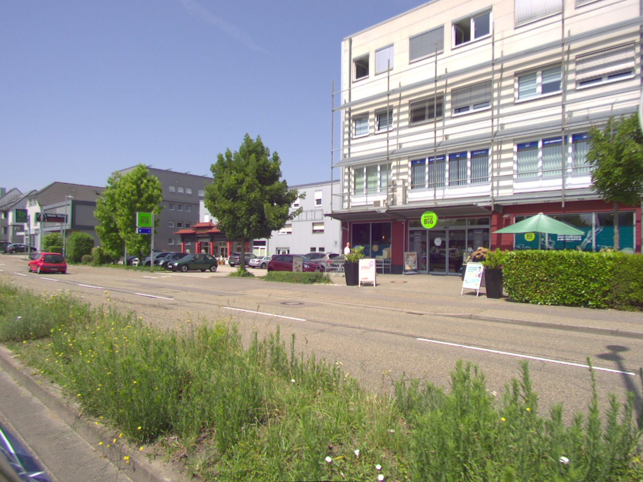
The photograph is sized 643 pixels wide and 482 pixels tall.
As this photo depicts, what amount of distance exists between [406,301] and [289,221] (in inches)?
440

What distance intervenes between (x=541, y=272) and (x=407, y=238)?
1030 cm

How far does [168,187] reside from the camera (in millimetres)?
65633

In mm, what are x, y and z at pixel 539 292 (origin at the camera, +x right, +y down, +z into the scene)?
(6408, 1479, 11773)

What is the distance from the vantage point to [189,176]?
6891 cm

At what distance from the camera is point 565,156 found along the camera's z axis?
16.4 m

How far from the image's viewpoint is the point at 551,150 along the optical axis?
57.6 feet

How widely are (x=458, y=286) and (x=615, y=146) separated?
7288 mm

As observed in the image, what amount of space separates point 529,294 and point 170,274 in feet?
76.3

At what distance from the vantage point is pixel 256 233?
20.6m

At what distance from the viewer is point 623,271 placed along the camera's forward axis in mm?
10430

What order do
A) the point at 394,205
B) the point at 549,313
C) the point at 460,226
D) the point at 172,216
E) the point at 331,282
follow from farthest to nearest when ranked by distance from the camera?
1. the point at 172,216
2. the point at 394,205
3. the point at 460,226
4. the point at 331,282
5. the point at 549,313

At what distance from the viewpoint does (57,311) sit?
773cm

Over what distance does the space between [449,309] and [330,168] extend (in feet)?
46.0

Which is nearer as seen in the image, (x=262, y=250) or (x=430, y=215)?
(x=430, y=215)

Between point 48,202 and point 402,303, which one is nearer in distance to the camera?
point 402,303

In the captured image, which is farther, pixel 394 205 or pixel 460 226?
pixel 394 205

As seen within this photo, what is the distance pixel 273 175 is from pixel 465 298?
12093 millimetres

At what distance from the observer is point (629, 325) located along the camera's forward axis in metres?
8.44

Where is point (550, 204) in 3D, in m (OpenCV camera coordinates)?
(9.79, -1.52, 17.12)

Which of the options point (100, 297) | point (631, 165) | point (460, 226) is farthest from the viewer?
point (460, 226)

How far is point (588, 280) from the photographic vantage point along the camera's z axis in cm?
1090

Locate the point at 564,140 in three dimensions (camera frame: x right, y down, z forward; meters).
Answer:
(9.80, -3.94, 16.16)
